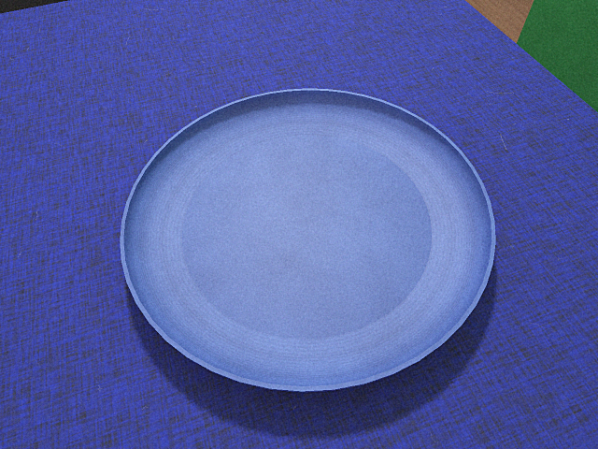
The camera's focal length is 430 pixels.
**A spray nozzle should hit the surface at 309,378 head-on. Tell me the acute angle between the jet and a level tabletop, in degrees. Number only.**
58

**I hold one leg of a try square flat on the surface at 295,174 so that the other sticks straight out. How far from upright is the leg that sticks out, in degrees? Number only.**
0

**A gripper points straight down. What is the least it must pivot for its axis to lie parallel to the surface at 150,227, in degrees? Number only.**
66

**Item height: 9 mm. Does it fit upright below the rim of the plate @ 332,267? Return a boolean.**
True

